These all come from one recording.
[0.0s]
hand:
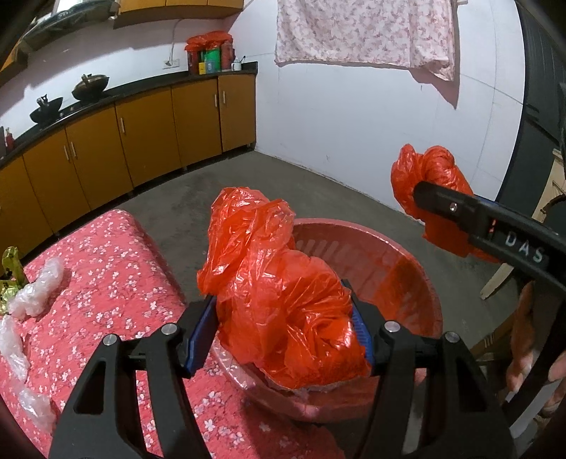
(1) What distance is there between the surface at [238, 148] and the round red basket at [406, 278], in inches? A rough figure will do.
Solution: 80 in
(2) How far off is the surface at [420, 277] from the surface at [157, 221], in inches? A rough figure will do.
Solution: 51 in
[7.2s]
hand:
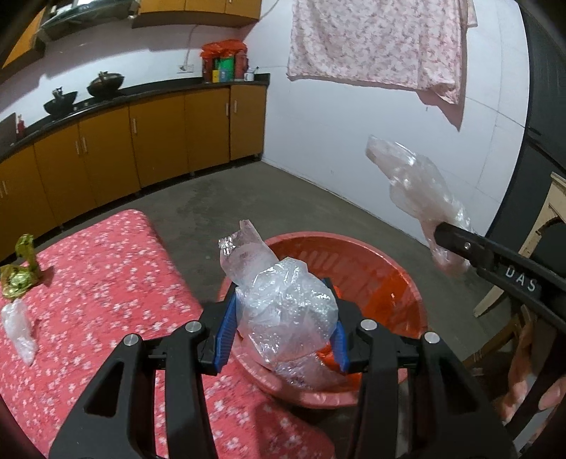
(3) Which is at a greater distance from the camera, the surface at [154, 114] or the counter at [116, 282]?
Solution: The surface at [154, 114]
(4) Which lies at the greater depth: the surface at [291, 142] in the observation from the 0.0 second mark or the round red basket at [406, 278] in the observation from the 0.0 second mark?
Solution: The surface at [291, 142] in the observation from the 0.0 second mark
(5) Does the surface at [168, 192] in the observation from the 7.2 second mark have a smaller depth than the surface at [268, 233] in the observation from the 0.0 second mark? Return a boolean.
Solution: False
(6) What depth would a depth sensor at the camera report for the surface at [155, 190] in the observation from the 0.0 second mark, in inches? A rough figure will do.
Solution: 56 in
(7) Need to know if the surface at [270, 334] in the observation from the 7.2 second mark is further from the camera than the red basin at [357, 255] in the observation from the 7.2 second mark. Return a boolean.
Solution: False
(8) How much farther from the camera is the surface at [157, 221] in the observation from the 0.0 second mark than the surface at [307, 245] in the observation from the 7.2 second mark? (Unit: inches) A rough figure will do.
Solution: 30 in
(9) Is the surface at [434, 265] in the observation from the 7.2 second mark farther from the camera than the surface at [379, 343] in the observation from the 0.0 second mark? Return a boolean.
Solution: True
